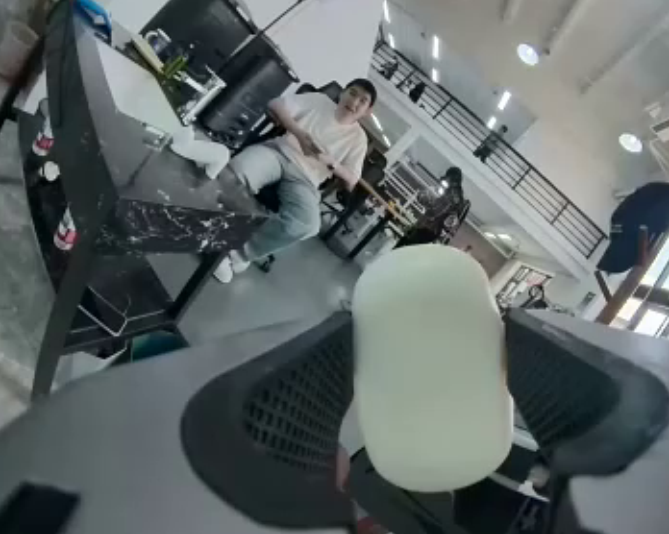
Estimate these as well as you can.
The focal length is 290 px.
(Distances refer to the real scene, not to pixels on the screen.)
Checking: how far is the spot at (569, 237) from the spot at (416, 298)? roughly 24.0 feet
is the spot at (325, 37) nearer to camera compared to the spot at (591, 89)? yes
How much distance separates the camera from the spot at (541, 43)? roughly 13.2 feet
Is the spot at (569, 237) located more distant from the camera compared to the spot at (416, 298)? yes
